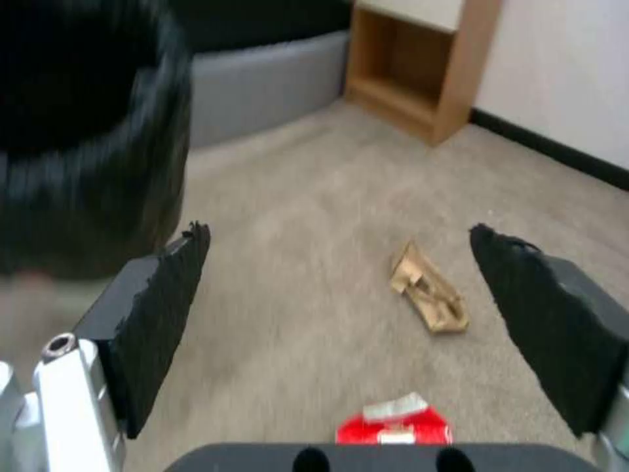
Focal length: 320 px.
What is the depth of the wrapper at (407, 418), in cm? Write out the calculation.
True size ≈ 12.3 cm
Endpoints: (349, 418), (443, 418)
Size in the image = 443 - 349 = 94 px
Distance = focal length * true size / size in the image = 320 * 12.3 / 94 = 41.9 cm
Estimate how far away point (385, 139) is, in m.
1.035
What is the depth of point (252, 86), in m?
0.921
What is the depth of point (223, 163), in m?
0.806
